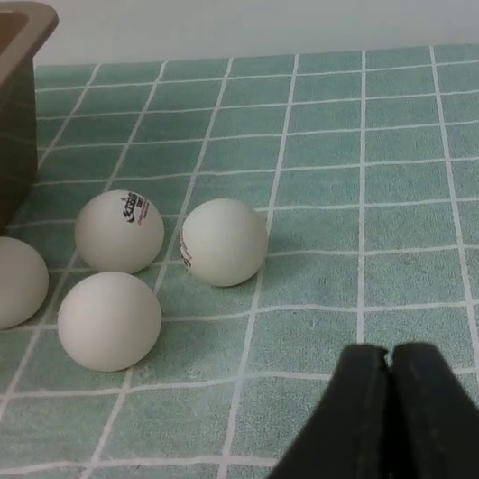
Query: How wide is the ball, so I know how far to open the claw? No need to be exact. Answer in a sentence.
Result: The breadth of the ball is about 4 cm.
Query: How far off is the ball from whoever took this picture? No need to be exact. Answer in a sentence.
Result: Relative to the camera, the ball sits at a depth of 32 cm.
